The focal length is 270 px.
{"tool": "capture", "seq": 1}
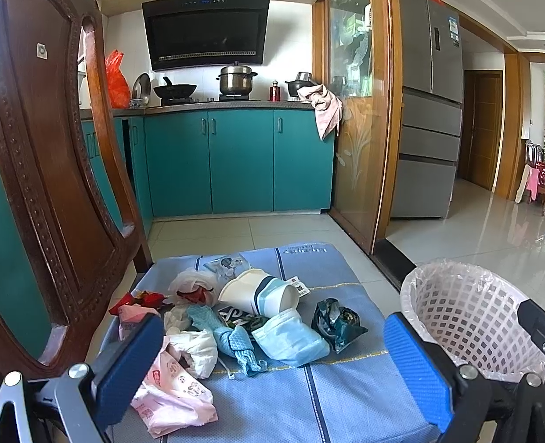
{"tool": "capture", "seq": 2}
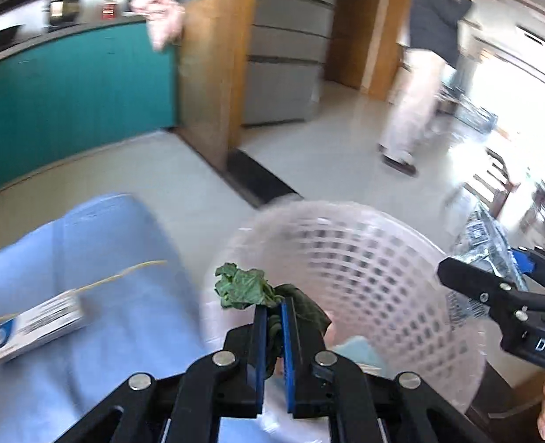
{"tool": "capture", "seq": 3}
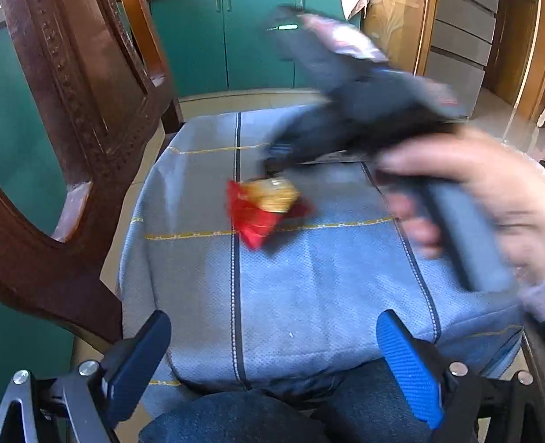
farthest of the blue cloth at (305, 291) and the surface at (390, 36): the surface at (390, 36)
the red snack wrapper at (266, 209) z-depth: 24 cm
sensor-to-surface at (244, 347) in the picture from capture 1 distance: 29 cm
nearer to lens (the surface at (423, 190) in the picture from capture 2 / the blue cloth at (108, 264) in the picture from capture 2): the blue cloth at (108, 264) in the picture from capture 2
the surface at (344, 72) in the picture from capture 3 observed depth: 11 cm
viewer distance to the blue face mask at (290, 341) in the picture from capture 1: 28 cm
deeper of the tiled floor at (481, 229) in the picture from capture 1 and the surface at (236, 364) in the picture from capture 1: the tiled floor at (481, 229) in the picture from capture 1
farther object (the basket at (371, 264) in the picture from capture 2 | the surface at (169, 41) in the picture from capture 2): the surface at (169, 41) in the picture from capture 2
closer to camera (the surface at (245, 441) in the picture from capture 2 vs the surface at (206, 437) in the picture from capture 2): the surface at (206, 437) in the picture from capture 2
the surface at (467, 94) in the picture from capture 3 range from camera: 151 cm
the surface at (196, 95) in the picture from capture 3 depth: 156 cm
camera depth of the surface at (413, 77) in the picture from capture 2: 131 cm
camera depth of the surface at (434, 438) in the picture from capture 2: 4 cm
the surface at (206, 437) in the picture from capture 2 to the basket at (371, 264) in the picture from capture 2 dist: 34 cm
